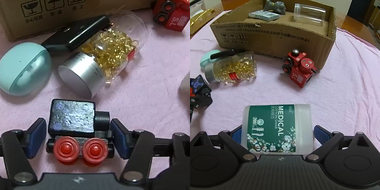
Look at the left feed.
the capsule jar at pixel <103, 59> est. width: 41 mm
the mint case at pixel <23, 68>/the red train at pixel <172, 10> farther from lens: the red train
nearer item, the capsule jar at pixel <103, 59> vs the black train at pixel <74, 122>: the black train
